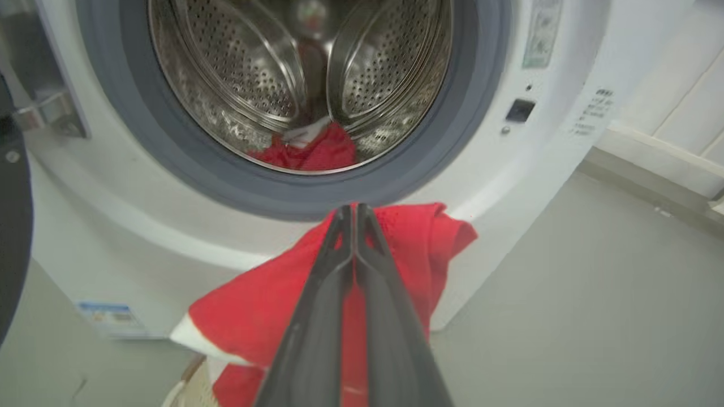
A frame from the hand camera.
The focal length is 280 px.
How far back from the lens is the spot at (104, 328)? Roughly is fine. Approximately 0.43 meters.
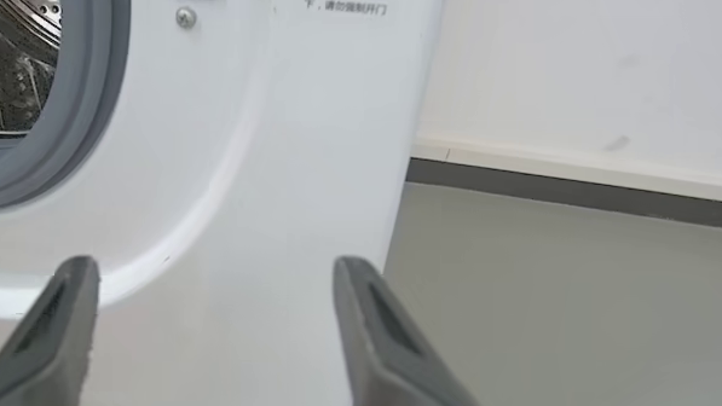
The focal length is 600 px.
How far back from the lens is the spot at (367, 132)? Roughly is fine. Approximately 0.26 meters.
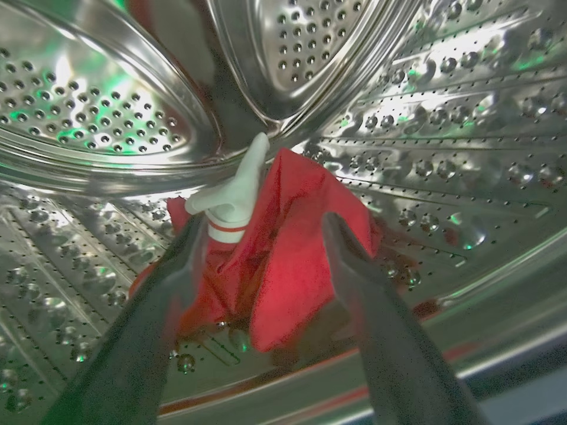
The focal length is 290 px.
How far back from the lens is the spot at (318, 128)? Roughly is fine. Approximately 0.36 meters.
